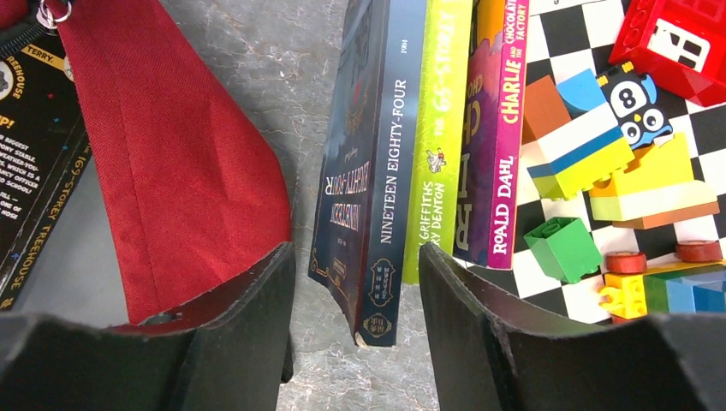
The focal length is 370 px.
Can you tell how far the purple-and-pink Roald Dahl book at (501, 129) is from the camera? 16.6 centimeters
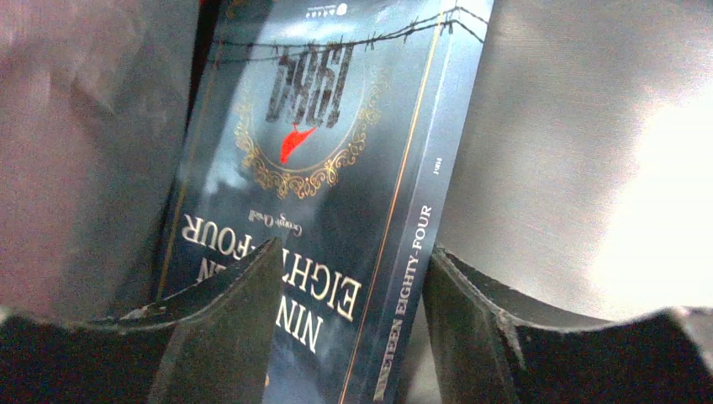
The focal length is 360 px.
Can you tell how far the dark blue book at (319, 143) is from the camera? 15.3 centimeters
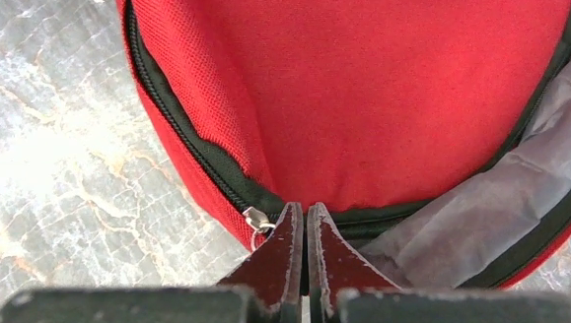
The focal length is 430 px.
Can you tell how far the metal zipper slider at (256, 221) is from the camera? 15.4 centimeters
